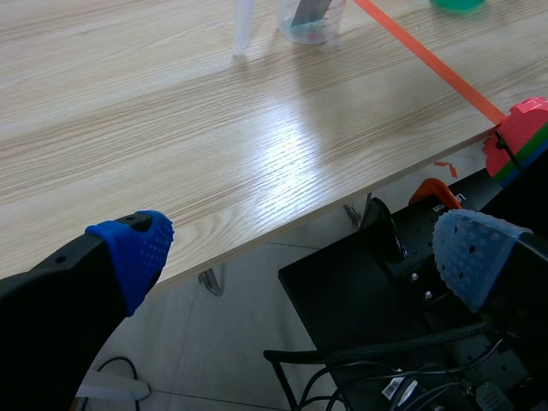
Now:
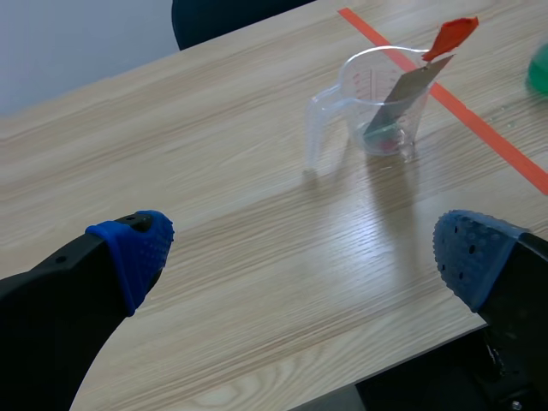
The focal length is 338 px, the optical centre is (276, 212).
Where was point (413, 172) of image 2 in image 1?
[336, 59]
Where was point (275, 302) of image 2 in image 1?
[210, 165]
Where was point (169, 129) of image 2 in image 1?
[78, 12]
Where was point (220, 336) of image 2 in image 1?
[153, 197]
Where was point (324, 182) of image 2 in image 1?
[254, 66]
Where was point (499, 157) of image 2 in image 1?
[408, 51]
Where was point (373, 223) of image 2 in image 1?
[302, 98]
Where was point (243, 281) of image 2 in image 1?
[175, 148]
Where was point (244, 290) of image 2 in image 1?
[177, 156]
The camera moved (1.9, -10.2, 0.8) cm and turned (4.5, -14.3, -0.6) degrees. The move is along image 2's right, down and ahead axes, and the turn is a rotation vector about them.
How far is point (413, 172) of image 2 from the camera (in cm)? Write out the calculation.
Match in image 1: (336, 59)
Lens distortion: small
With the camera's turn undone = (336, 59) rotated by (-4.5, 14.3, 0.6) degrees = (427, 80)
Shift in y = 80 - 172 = -92 px
Pixels from centre = 80 - 212 = -132 px
Depth = (focal length × move down - pixels from centre × move ahead) / shift = (338 × (-10.2) - (-132) × 0.8) / (-92) = (-3447.6 - (-105.6)) / (-92) = -3342 / (-92) = 36.3 cm
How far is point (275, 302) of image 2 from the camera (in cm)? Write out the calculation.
Match in image 1: (210, 165)
Lens distortion: small
With the camera's turn undone = (210, 165) rotated by (-4.5, 14.3, 0.6) degrees = (296, 192)
Shift in y = 192 - 302 = -110 px
Pixels from centre = 192 - 212 = -20 px
Depth = (focal length × move down - pixels from centre × move ahead) / shift = (338 × (-10.2) - (-20) × 0.8) / (-110) = (-3447.6 - (-16)) / (-110) = -3431.6 / (-110) = 31.2 cm
